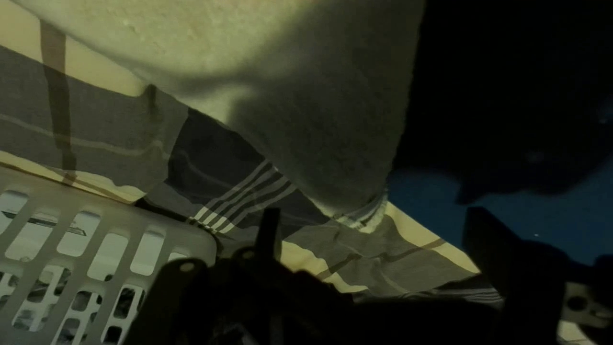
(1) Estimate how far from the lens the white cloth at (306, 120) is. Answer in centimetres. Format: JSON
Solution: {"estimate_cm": 14.3}
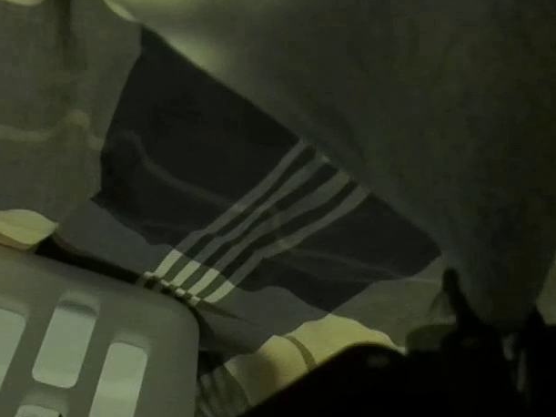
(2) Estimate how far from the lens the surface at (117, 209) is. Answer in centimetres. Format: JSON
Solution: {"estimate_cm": 30.9}
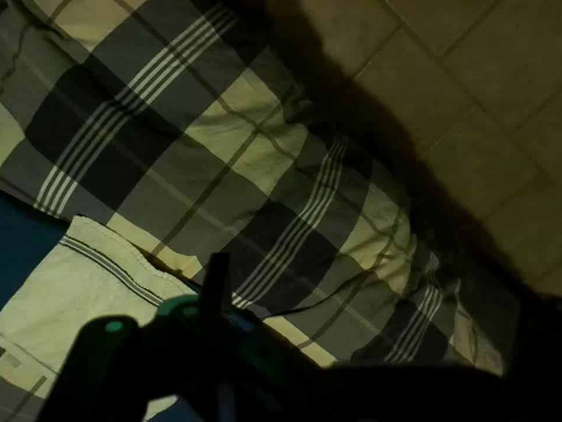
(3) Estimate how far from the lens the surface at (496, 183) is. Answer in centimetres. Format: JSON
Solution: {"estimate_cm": 112.6}
